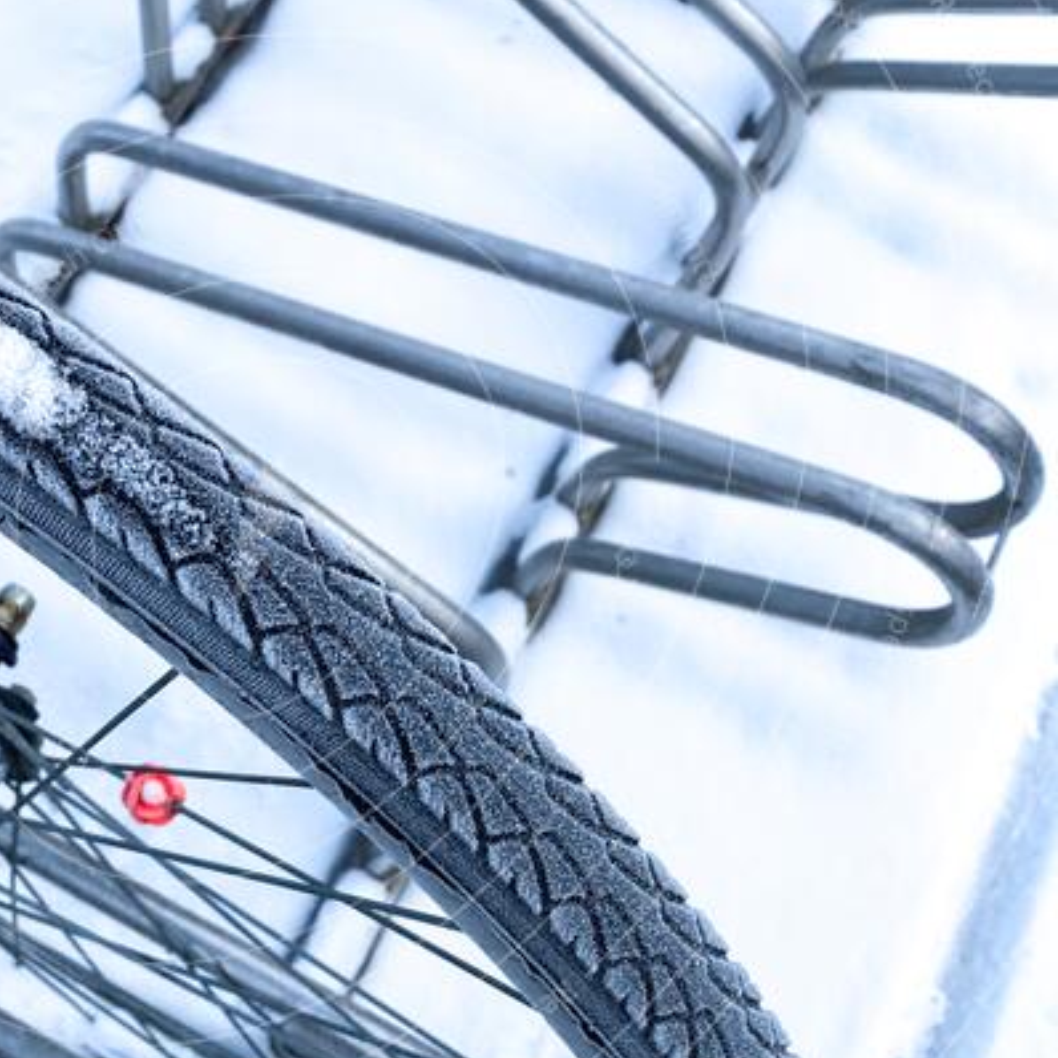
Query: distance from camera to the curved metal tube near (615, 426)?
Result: ~1.27 m
